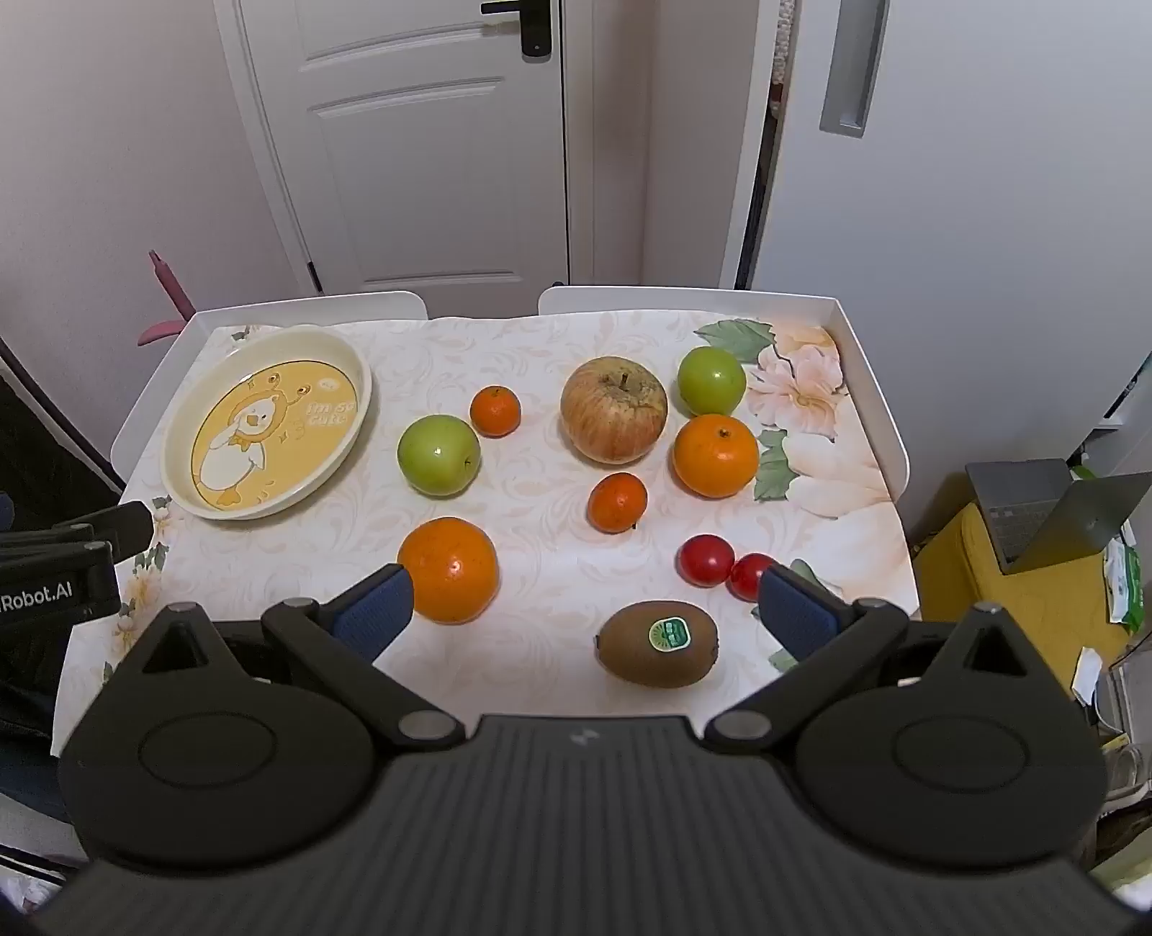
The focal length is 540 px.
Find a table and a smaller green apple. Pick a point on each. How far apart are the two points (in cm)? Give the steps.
Table: at (546, 546), depth ≈ 33.8 cm
Smaller green apple: at (710, 381), depth ≈ 37.1 cm
Difference across the image ≈ 15.8 cm
Depth difference = 37.1 - 33.8 = 3.3 cm
Total distance = √(difference across the image² + depth difference²) = √(15.8² + 3.3²) = 16.1 cm
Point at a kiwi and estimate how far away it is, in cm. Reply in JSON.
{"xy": [657, 644], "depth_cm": 26.3}
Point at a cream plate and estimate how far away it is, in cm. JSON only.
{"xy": [359, 389], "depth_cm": 40.1}
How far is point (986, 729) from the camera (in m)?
0.045
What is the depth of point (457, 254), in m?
1.375
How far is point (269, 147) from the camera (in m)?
1.052
